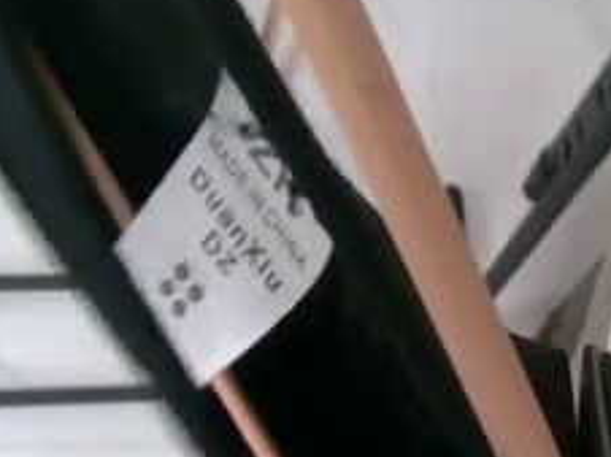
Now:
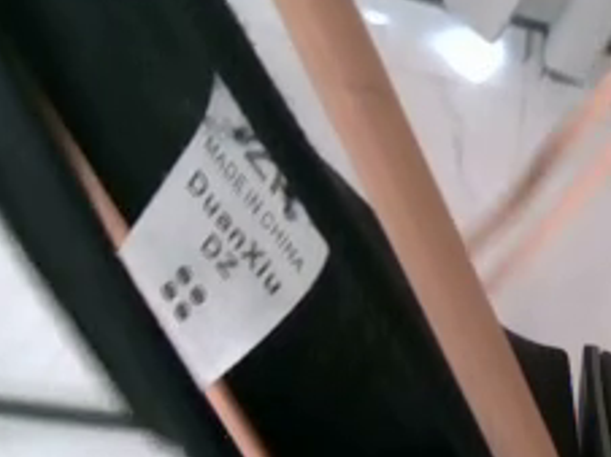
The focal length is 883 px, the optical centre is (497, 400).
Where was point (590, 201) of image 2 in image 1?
[515, 8]
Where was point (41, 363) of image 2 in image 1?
out of view
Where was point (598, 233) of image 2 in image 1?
[527, 40]
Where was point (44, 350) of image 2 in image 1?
out of view
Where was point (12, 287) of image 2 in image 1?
out of view
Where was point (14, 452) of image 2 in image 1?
out of view
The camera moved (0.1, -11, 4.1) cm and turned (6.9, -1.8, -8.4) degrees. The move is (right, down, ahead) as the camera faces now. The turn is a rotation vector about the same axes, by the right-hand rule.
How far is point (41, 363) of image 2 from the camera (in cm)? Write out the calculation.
Match in image 1: out of view, so can't triangulate
Depth by eye: about 106.1 cm
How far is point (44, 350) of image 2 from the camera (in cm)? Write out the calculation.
Match in image 1: out of view, so can't triangulate
Depth by eye: about 106.6 cm
